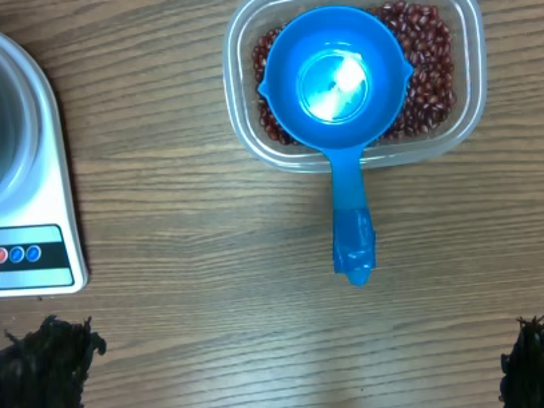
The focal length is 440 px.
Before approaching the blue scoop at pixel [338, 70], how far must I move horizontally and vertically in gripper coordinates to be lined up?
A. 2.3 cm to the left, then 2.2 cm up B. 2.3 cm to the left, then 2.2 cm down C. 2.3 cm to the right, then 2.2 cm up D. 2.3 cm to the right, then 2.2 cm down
C
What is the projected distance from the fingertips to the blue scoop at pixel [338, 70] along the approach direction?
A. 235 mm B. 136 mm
A
